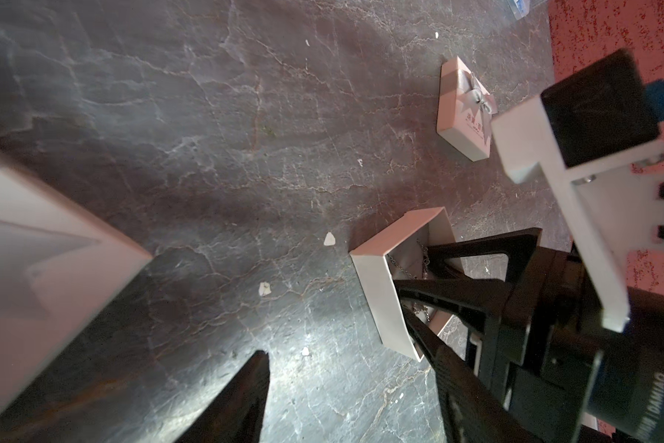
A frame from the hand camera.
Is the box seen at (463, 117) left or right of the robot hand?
Right.
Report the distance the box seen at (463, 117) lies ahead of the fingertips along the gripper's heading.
Approx. 7.7 inches.
